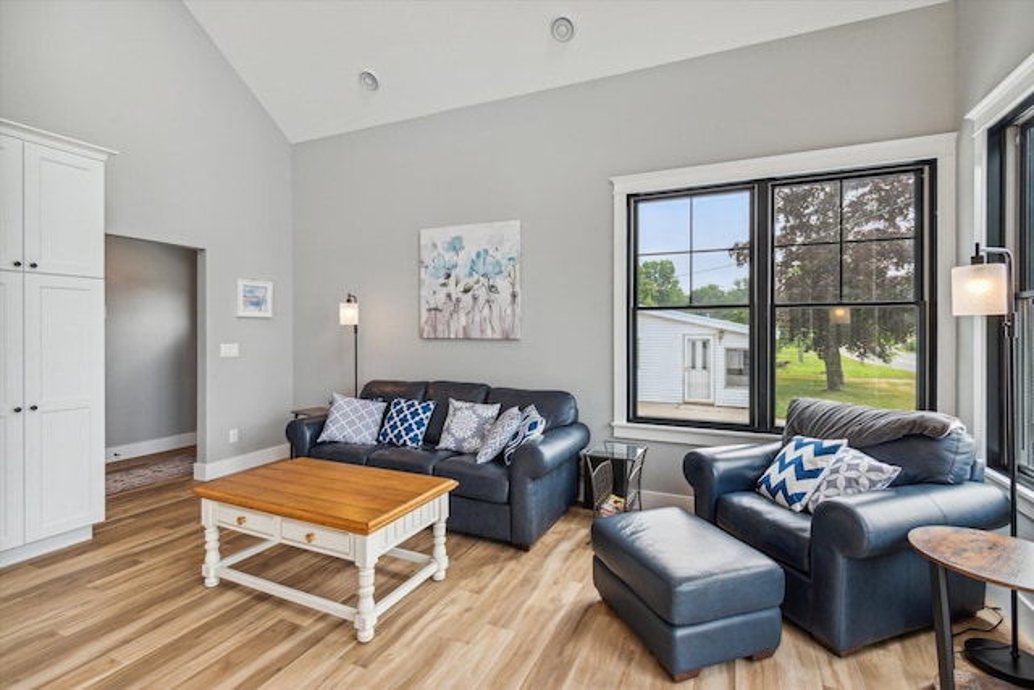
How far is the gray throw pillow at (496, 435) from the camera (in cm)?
340.0
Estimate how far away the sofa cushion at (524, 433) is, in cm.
340.6
